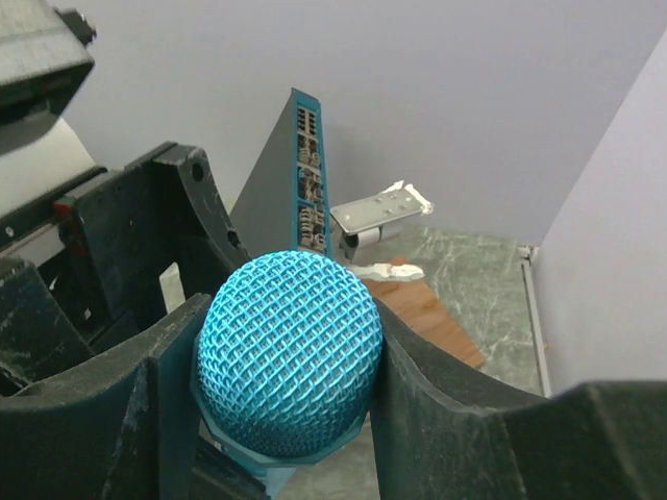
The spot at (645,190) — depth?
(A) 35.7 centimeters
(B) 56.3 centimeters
(B)
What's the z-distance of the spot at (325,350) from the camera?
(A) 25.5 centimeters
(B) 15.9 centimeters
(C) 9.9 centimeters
(C)
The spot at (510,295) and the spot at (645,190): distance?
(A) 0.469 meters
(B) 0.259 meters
(B)
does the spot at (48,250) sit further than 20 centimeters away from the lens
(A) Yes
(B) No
(B)
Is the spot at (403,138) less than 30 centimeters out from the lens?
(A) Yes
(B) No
(B)
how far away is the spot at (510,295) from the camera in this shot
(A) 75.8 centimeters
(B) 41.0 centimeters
(A)
